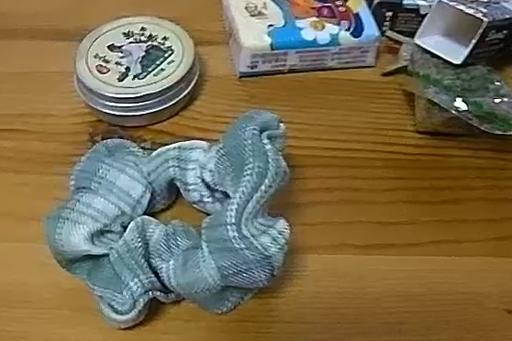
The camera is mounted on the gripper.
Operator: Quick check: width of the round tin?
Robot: 5.1 cm.
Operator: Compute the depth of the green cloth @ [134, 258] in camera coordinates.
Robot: 21.1 cm.
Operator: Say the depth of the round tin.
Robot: 27.6 cm.
